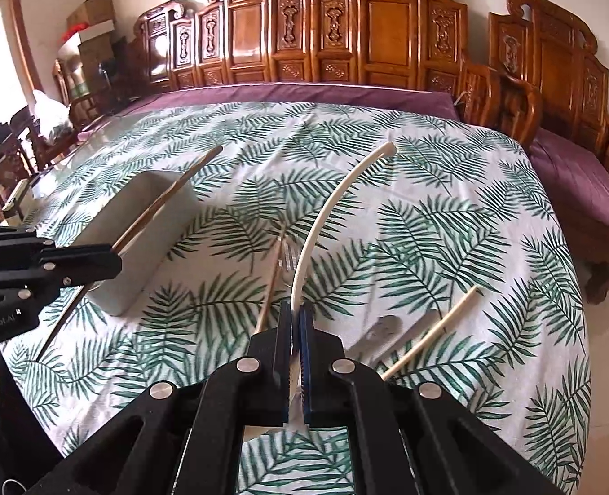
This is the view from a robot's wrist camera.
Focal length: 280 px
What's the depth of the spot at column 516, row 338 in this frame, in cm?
20.7 centimeters.
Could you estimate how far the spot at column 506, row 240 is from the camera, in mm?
290 millimeters.
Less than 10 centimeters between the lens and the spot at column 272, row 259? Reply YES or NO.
NO.
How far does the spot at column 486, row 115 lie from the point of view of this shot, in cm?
52.7 centimeters.
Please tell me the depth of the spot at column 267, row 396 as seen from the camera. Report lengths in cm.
7.1 centimeters.
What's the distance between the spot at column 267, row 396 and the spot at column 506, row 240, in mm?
353 millimeters.
